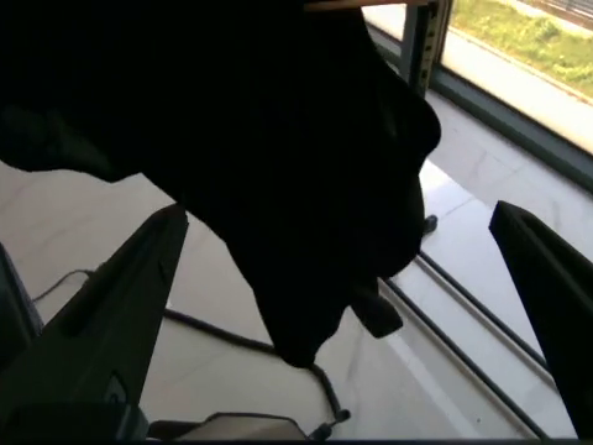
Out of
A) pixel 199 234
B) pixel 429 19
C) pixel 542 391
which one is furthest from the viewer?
pixel 199 234

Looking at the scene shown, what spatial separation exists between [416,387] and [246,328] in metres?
0.410

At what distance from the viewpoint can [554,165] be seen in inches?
43.67

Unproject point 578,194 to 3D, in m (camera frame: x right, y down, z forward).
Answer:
(0.761, -0.075, 1.052)

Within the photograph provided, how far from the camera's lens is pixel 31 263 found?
3.810 ft

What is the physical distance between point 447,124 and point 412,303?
2.094 feet

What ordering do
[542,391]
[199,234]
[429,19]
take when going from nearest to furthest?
[429,19]
[542,391]
[199,234]

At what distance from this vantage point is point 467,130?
1245 mm

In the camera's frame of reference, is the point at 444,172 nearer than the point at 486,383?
No

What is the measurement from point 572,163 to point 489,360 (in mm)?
612

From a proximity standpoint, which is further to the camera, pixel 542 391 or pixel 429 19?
pixel 542 391

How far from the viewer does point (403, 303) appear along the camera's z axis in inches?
37.92

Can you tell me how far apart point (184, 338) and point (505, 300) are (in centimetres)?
77.0

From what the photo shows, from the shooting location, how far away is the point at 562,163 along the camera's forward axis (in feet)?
3.574

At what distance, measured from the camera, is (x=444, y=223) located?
1.066 metres

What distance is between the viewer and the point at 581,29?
11.139 ft

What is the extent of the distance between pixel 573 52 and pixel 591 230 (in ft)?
11.026

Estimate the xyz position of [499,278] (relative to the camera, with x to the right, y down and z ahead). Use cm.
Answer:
(49.3, 13.7, 95.5)

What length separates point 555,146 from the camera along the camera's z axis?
111.5cm

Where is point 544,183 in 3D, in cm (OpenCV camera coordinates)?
(68.7, -10.8, 108.7)

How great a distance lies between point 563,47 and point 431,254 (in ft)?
11.790

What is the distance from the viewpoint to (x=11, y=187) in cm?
135.6
